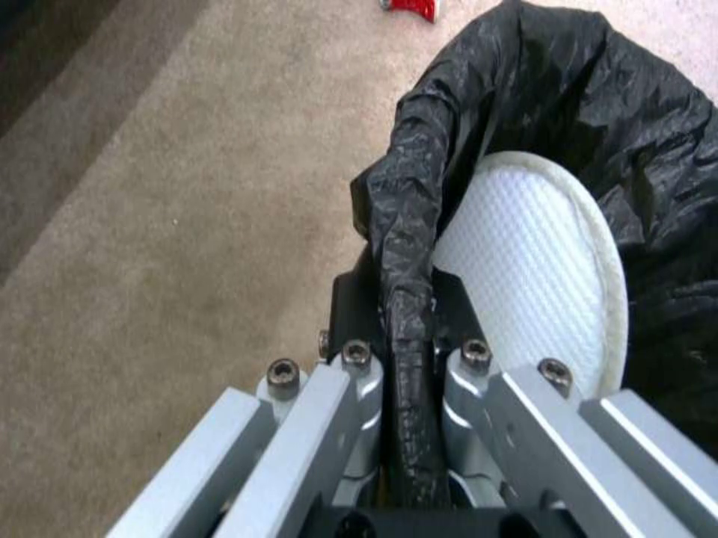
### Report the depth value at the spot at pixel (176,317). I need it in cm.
45.6

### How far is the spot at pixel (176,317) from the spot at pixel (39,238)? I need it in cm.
19.3

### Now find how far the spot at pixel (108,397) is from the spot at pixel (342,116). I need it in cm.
43.7

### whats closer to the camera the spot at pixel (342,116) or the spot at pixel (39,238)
spot at pixel (39,238)

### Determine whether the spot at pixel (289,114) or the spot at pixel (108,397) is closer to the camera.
spot at pixel (108,397)

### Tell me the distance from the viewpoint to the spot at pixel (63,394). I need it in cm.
41.0

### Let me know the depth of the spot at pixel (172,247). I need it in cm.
48.4

